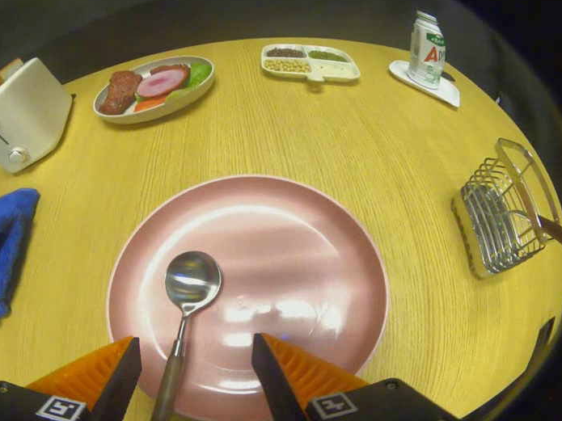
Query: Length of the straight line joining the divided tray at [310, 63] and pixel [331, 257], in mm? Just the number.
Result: 347
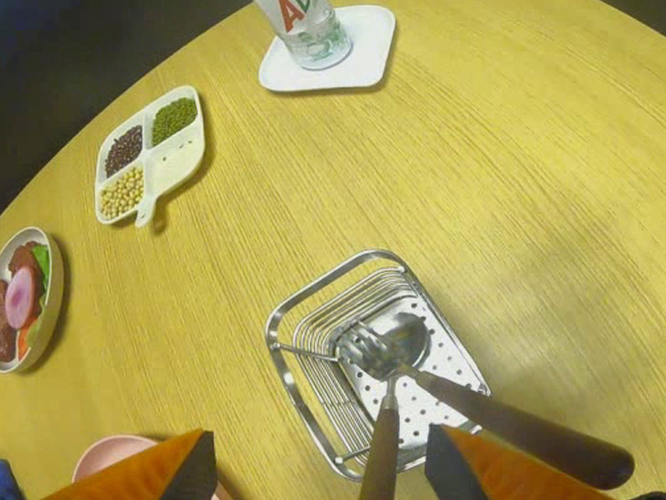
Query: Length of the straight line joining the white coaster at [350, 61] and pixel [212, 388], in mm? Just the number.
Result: 338
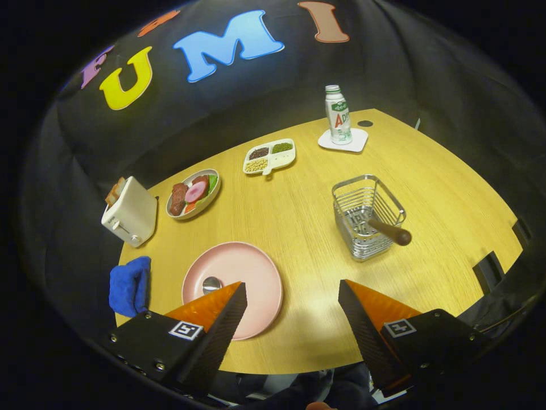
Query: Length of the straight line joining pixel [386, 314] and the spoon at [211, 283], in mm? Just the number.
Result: 285
